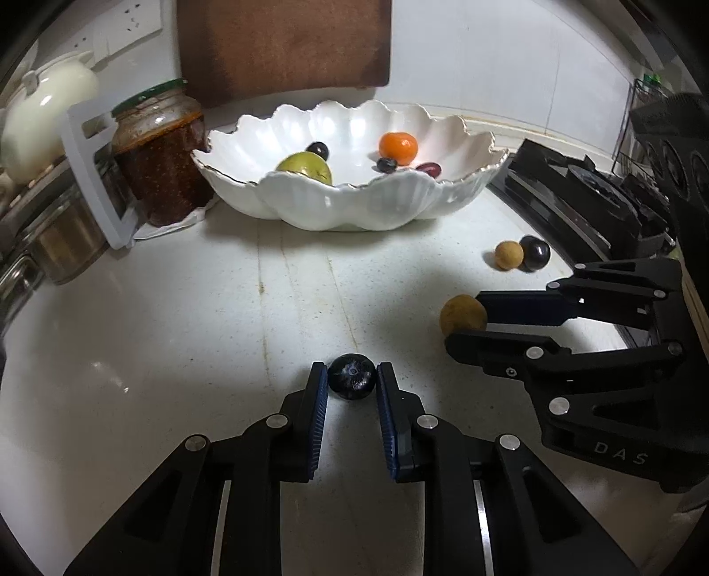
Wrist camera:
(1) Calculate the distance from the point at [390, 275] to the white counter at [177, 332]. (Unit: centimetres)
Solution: Somewhere around 14.6 centimeters.
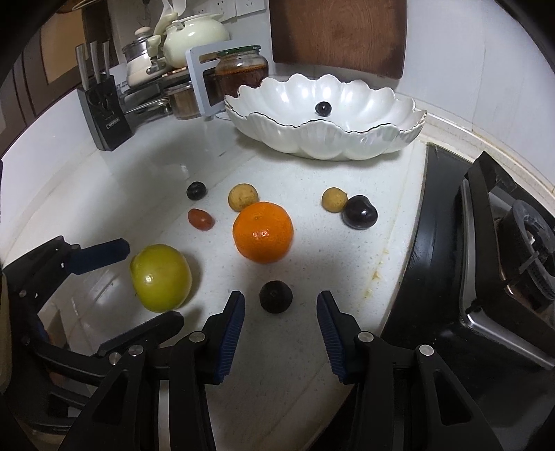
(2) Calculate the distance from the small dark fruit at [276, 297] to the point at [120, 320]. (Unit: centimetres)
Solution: Somewhere around 14.0 centimeters.
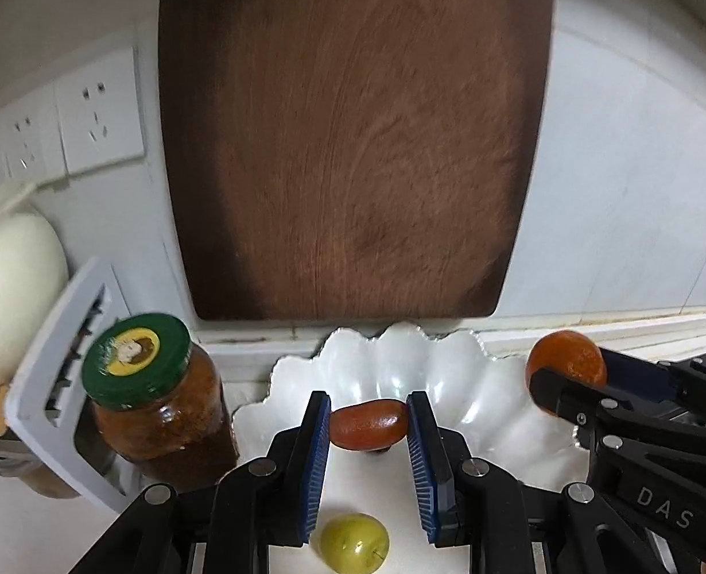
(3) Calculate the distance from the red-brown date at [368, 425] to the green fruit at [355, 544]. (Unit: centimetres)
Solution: Somewhere around 13.6 centimeters.
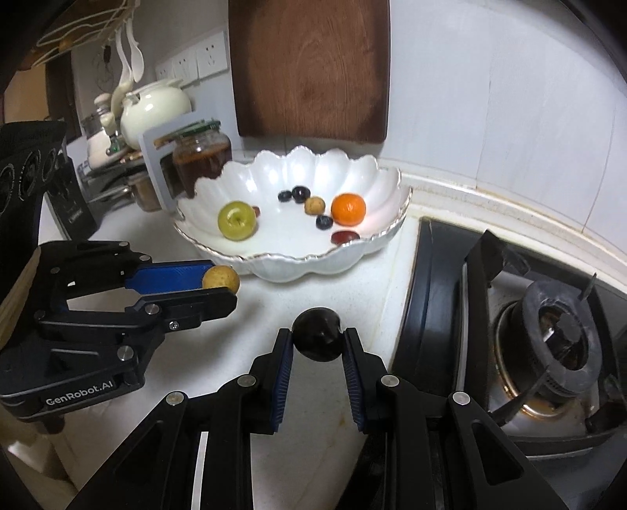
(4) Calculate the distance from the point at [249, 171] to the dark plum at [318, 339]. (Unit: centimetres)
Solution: Somewhere around 32.9 centimeters.
